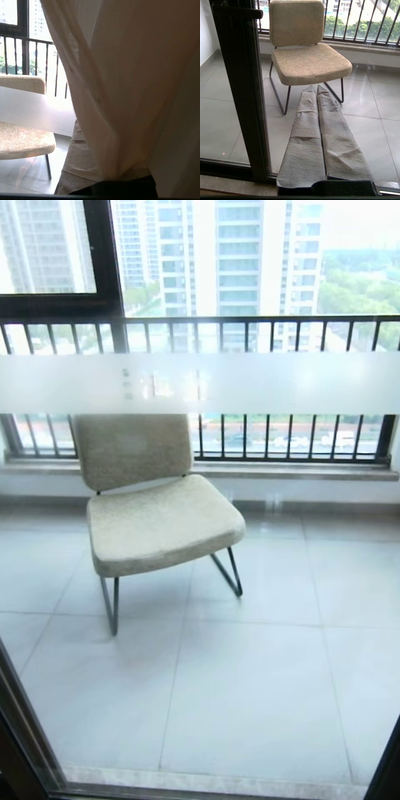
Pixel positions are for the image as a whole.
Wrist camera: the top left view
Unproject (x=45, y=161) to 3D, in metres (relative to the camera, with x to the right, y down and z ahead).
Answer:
(-0.559, 0.634, 1.791)

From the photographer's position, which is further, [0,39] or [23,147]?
[0,39]

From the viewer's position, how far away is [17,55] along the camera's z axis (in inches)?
79.79

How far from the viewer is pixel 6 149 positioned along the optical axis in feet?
4.369

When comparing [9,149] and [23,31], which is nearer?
[9,149]

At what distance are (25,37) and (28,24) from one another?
0.441ft

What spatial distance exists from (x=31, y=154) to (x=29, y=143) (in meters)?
0.093

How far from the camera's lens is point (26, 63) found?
2044 mm

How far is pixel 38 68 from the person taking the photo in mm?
2049

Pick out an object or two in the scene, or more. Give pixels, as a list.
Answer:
- curtains (155, 83)

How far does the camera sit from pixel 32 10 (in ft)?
6.154

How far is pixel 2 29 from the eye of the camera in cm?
196.0

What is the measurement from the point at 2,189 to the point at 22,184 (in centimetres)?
16.3

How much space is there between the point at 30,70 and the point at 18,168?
42.87 inches

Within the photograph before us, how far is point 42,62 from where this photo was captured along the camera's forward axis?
201.8 cm

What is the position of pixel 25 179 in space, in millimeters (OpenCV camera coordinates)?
(-674, 725, 1567)
